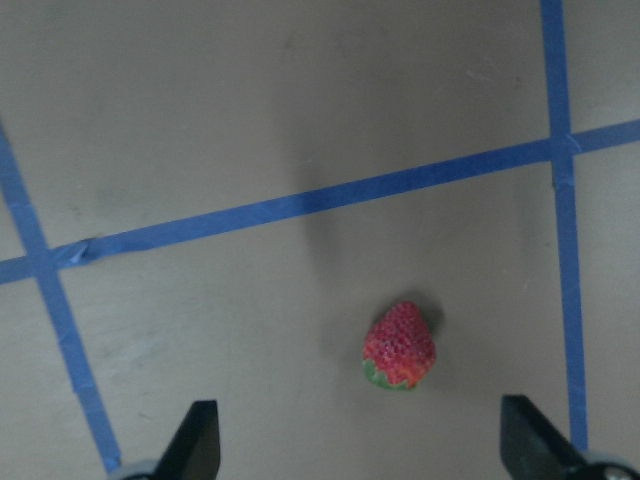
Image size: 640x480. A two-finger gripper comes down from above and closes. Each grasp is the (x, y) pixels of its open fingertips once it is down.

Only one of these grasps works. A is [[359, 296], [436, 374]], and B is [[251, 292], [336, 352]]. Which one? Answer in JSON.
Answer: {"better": "A", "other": "misses"}

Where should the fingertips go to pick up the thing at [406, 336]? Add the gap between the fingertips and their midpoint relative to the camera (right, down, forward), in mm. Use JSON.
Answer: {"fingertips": [[336, 301], [445, 376]], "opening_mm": 67, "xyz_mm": [33, 46, 216]}

